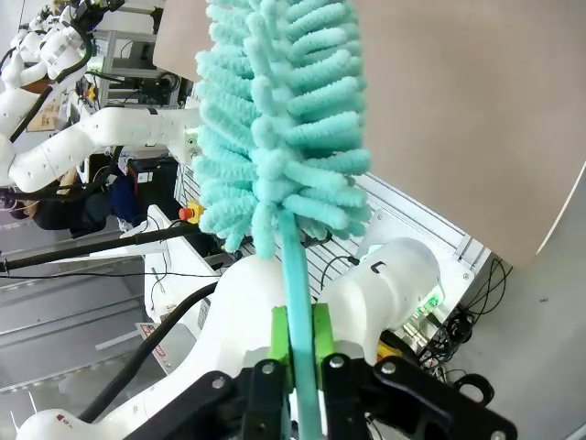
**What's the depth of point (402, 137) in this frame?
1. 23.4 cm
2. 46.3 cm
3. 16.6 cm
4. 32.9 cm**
2

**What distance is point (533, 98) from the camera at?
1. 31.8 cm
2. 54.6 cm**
1

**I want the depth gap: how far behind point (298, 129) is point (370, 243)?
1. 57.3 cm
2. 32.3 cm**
1

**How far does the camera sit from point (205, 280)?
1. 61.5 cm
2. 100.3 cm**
2

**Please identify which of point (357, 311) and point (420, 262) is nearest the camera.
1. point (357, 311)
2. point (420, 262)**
1

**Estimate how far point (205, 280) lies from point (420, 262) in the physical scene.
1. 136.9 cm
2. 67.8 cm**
2

